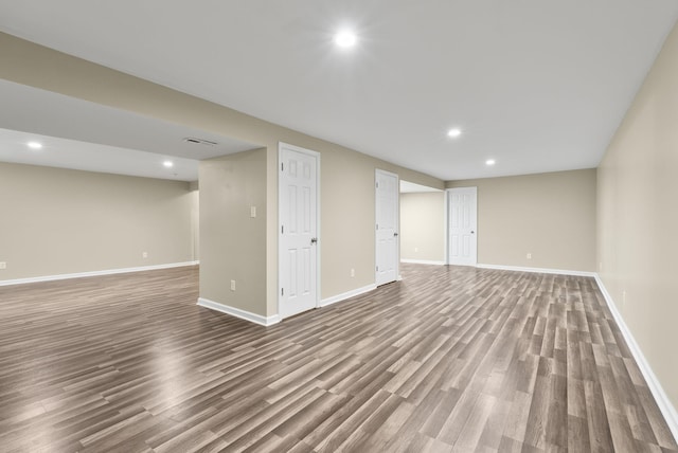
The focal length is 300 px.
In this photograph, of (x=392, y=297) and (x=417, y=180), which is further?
(x=417, y=180)

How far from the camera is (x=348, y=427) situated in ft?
5.79

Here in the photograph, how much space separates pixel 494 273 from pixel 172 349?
667 centimetres

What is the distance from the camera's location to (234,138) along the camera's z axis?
3.24 meters

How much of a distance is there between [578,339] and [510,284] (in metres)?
2.86

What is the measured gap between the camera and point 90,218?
6.96 meters

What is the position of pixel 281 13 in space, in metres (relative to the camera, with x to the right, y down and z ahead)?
(-0.33, -1.22, 1.72)

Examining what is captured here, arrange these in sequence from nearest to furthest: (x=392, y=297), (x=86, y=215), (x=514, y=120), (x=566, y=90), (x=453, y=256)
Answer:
(x=566, y=90)
(x=514, y=120)
(x=392, y=297)
(x=86, y=215)
(x=453, y=256)

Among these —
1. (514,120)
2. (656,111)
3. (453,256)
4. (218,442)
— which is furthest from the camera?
(453,256)

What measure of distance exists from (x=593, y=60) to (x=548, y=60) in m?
0.34

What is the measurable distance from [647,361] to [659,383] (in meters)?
0.39

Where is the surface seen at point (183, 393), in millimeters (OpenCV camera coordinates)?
(-1101, 1184, 2135)

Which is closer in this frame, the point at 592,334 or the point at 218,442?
the point at 218,442

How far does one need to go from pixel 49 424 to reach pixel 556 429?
117 inches

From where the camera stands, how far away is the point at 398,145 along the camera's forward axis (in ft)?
15.3

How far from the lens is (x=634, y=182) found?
113 inches

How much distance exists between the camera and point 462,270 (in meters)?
7.51

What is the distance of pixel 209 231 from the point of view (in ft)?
14.0

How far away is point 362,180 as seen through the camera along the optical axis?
16.9 ft

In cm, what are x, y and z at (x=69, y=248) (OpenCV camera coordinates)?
(-593, 48, 662)

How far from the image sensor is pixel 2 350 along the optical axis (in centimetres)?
284

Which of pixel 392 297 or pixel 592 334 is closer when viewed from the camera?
pixel 592 334

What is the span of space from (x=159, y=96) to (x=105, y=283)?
17.3ft
